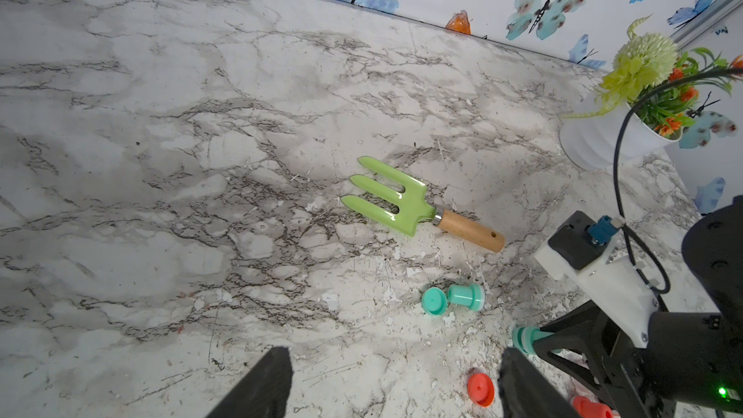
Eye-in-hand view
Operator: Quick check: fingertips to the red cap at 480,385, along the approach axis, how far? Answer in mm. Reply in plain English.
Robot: The axial distance from the jaws to the red cap at 480,385 is 115 mm.
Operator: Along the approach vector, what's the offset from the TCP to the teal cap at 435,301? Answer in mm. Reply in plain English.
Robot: Measured along the approach axis, the fingertips are short of the teal cap at 435,301 by 162 mm.
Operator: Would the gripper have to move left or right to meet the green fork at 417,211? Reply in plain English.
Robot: To line up with the green fork at 417,211, the gripper must shift right.
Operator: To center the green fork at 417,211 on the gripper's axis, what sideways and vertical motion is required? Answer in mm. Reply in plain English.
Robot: To line the gripper up with the green fork at 417,211 in its own frame, it should move 31 mm right and 81 mm down.
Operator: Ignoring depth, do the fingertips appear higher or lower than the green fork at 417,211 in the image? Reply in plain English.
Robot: The fingertips are lower in the image.
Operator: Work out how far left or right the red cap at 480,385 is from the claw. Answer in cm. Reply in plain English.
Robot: The sideways correction needed to align the end effector with the red cap at 480,385 is 8.9 cm right.
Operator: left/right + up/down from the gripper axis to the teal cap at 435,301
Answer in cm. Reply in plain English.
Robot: To center the teal cap at 435,301 on the tool axis, the gripper moves 4.6 cm right and 14.3 cm down.
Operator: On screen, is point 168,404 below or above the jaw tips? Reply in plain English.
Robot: Point 168,404 appears below the jaw tips in the frame.
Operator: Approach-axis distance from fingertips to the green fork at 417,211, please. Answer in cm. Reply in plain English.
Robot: The approach-axis offset between the TCP and the green fork at 417,211 is 22.9 cm.
